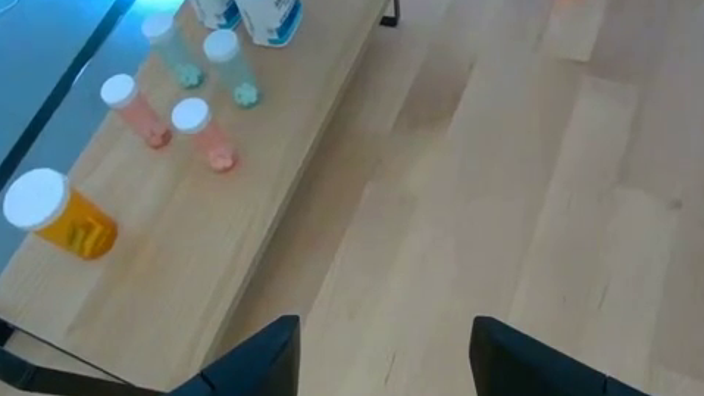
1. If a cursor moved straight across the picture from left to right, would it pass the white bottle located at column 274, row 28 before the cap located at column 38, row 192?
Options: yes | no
no
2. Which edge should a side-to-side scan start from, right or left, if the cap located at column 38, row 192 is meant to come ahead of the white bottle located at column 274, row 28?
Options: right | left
left
